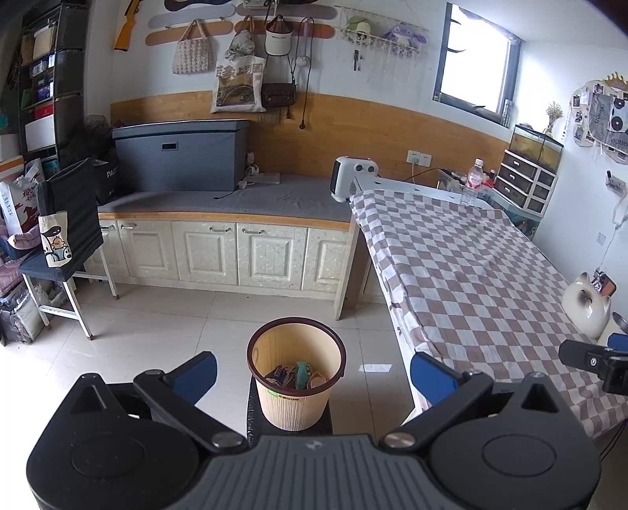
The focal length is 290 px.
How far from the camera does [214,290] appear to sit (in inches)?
62.65

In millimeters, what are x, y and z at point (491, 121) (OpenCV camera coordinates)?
(1220, -1128, 1500)

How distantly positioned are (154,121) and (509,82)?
2464 mm

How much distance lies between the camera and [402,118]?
153.2cm

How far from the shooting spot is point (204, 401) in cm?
106.5

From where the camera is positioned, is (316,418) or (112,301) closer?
(316,418)

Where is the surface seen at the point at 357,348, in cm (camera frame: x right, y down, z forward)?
(21.4, 30.4, 138.9)

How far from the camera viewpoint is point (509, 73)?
1311 mm

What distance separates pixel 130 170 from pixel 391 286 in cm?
151.7

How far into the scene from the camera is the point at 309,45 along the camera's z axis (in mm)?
1249

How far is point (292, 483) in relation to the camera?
47mm

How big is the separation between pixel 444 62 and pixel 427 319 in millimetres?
1766

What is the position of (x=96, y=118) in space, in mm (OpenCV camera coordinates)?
(-1248, -968, 1131)

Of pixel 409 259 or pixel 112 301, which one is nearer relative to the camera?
pixel 409 259

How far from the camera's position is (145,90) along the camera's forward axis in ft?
4.342

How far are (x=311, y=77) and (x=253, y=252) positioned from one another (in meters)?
1.080

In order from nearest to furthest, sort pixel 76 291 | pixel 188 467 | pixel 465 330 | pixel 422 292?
pixel 188 467, pixel 465 330, pixel 422 292, pixel 76 291

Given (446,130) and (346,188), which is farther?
(446,130)

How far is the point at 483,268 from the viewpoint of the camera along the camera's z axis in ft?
2.219

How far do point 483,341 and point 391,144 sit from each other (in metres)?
1.546

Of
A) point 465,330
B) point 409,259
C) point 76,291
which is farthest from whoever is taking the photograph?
point 76,291

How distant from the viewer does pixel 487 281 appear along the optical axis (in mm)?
628

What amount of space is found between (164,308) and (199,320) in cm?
22.8
